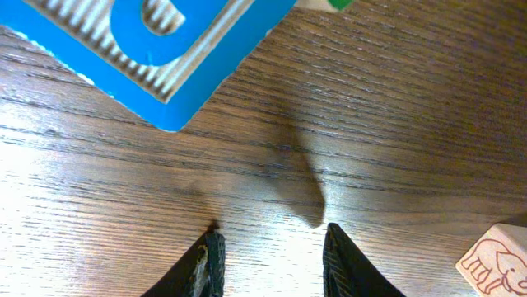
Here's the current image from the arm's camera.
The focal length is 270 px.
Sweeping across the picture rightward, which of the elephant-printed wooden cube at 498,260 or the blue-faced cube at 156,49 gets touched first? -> the blue-faced cube
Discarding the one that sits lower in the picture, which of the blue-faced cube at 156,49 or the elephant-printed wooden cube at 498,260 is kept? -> the blue-faced cube
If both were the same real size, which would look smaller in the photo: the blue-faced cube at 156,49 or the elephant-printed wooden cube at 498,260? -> the elephant-printed wooden cube
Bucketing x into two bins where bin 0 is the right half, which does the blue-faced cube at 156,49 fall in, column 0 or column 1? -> column 1
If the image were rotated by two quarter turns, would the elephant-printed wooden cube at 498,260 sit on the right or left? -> left
